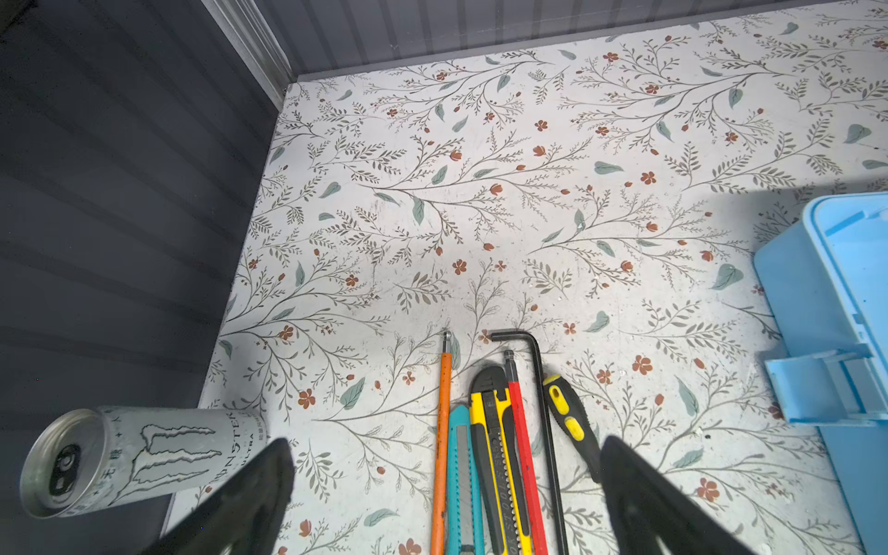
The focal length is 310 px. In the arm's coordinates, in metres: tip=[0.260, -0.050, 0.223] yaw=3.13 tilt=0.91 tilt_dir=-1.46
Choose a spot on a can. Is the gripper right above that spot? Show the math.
Can: pixel (112, 455)
Spot straight below the gripper: (477, 441)
Error right in the image ≈ -0.211 m
Error up in the image ≈ -0.002 m
Image right, in the arm's axes = (cos(yaw), sin(yaw)) = (cos(3.13), sin(3.13)) = (-1.000, 0.012)
Image up, in the arm's axes = (-sin(yaw), cos(yaw)) = (-0.012, -1.000)
Move = error right × image right + error up × image up = -0.211 × (-1.000, 0.012) + (-0.002) × (-0.012, -1.000) = (0.211, -0.001) m
Target = tip + move = (0.260, -0.050) + (0.211, -0.001) = (0.471, -0.051) m
Length of the move = √(0.211² + (-0.001)²) = 0.211 m
Lined up (within 0.02 m)? 0.211 ≥ 0.02, so no
